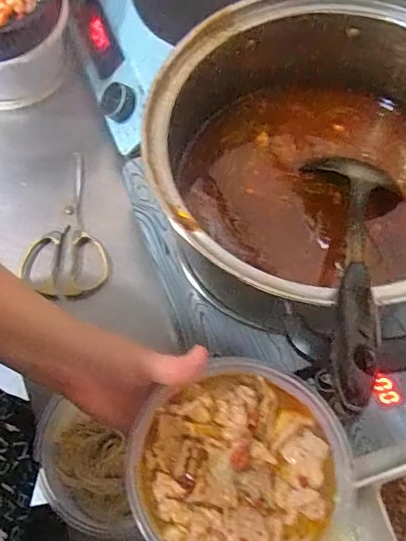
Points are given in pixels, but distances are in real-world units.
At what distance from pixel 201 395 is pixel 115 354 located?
66 mm

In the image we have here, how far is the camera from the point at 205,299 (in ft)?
1.574

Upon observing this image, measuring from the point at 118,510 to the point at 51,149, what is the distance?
0.440 metres

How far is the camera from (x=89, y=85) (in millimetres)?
632

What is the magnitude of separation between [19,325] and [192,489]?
0.170 metres

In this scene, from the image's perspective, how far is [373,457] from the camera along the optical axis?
1.383 feet

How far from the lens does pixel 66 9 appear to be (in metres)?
0.639

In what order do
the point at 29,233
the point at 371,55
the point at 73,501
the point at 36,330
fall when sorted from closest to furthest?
the point at 36,330
the point at 73,501
the point at 371,55
the point at 29,233

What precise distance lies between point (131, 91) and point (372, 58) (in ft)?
0.844

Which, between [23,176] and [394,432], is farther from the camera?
[23,176]

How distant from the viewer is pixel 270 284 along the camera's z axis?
340mm

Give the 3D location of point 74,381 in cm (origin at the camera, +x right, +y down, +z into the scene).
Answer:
(-9.4, 8.1, 35.6)

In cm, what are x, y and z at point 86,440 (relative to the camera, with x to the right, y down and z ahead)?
(-10.4, 15.3, 43.3)

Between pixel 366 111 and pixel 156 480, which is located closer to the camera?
pixel 156 480

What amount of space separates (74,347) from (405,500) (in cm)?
32.6

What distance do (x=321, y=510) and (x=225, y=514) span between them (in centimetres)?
6.1

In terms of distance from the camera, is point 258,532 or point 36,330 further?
point 36,330

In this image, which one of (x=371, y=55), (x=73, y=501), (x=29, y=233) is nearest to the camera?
(x=73, y=501)

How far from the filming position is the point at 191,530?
30.6 centimetres

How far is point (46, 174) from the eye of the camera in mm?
624

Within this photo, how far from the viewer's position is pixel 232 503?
317mm

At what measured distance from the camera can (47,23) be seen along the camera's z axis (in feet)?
1.878

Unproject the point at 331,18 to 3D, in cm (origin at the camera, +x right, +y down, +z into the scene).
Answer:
(10.6, -20.8, 45.9)
